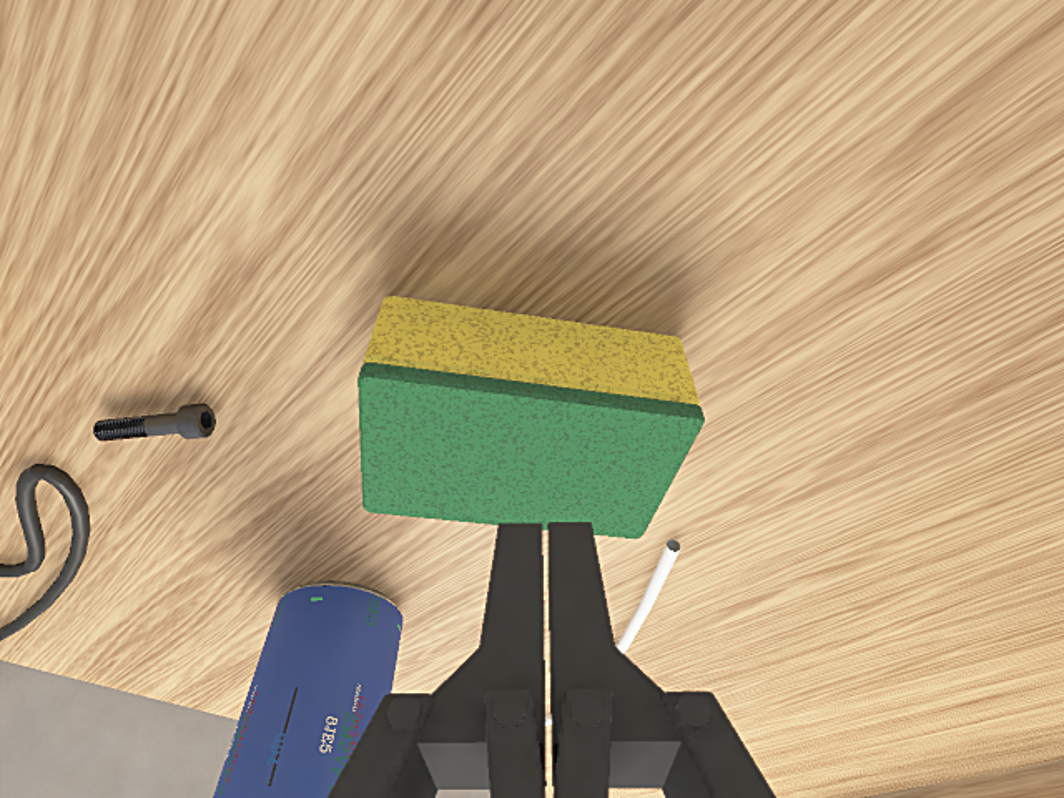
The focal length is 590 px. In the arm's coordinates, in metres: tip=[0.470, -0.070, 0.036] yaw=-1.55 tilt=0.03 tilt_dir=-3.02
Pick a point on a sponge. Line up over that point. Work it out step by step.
Sponge: at (521, 418)
Going straight down, the gripper lands at: (540, 304)
Error right in the image ≈ -0.006 m
Error up in the image ≈ -0.011 m
Image right, in the arm's axes = (cos(yaw), sin(yaw)) = (cos(-1.55), sin(-1.55)) = (0.021, -1.000)
Image up, in the arm's axes = (-sin(yaw), cos(yaw)) = (1.000, 0.021)
Move = error right * image right + error up * image up = -0.006 * (0.021, -1.000) + (-0.011) * (1.000, 0.021) = (-0.011, 0.006) m
New position = tip + move = (0.470, -0.070) + (-0.011, 0.006) = (0.459, -0.064) m
Length of the move = sqrt((-0.011)^2 + 0.006^2) = 0.013 m
Lined up before the move (within 0.02 m)? 0.013 < 0.02, so yes
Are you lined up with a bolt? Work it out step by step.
Bolt: at (182, 423)
Going straight down, the gripper lands at: (540, 304)
Error right in the image ≈ -0.125 m
Error up in the image ≈ -0.037 m
Image right, in the arm's axes = (cos(yaw), sin(yaw)) = (cos(-1.55), sin(-1.55)) = (0.021, -1.000)
Image up, in the arm's axes = (-sin(yaw), cos(yaw)) = (1.000, 0.021)
Move = error right * image right + error up * image up = -0.125 * (0.021, -1.000) + (-0.037) * (1.000, 0.021) = (-0.040, 0.124) m
New position = tip + move = (0.470, -0.070) + (-0.040, 0.124) = (0.430, 0.054) m
Length of the move = sqrt((-0.040)^2 + 0.124^2) = 0.130 m
Lined up (within 0.02 m)? 0.130 >= 0.02, so no
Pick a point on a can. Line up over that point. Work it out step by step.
Can: at (313, 690)
Going straight down, the gripper lands at: (540, 304)
Error right in the image ≈ -0.103 m
Error up in the image ≈ -0.161 m
Image right, in the arm's axes = (cos(yaw), sin(yaw)) = (cos(-1.55), sin(-1.55)) = (0.021, -1.000)
Image up, in the arm's axes = (-sin(yaw), cos(yaw)) = (1.000, 0.021)
Move = error right * image right + error up * image up = -0.103 * (0.021, -1.000) + (-0.161) * (1.000, 0.021) = (-0.163, 0.100) m
New position = tip + move = (0.470, -0.070) + (-0.163, 0.100) = (0.307, 0.030) m
Length of the move = sqrt((-0.163)^2 + 0.100^2) = 0.191 m
Lined up before the move (within 0.02 m)? 0.191 >= 0.02, so no
